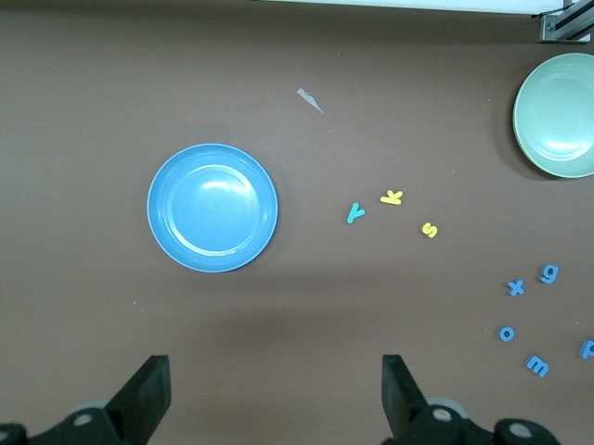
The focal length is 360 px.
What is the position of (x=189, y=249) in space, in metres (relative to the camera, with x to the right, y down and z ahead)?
(-0.173, 0.037, 0.565)

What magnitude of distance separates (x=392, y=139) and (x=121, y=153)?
0.431m

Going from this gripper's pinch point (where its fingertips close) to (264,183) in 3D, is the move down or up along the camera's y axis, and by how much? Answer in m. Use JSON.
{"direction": "up", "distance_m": 0.130}

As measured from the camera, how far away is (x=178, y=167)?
0.554m

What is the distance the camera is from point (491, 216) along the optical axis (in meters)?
0.599

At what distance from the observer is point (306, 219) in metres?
0.583

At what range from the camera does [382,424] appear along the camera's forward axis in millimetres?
610

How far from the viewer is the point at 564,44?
0.587 metres

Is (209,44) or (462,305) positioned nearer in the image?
(209,44)

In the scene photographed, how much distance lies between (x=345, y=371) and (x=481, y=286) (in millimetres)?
270

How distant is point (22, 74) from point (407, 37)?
1.979 ft

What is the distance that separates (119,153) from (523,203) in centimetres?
66.6

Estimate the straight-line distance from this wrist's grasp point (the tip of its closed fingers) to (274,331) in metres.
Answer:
0.442

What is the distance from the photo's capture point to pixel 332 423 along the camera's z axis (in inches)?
23.81

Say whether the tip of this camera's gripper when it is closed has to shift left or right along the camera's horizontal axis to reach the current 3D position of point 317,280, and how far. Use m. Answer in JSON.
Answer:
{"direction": "right", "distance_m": 0.040}

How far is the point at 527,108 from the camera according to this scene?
58.0 centimetres

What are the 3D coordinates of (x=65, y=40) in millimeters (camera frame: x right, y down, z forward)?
(-360, -287, 548)

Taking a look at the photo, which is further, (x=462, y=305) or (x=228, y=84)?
(x=462, y=305)

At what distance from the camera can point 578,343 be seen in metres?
0.621

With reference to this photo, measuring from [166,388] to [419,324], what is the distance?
0.529 meters

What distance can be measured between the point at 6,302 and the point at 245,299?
37.7 centimetres

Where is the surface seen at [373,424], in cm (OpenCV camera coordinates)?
(12.5, 33.7, 60.9)

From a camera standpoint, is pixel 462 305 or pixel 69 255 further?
pixel 462 305

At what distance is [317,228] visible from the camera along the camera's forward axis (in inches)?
23.01

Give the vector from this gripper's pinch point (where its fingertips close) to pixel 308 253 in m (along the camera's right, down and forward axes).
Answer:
(0.024, -0.018, 0.422)
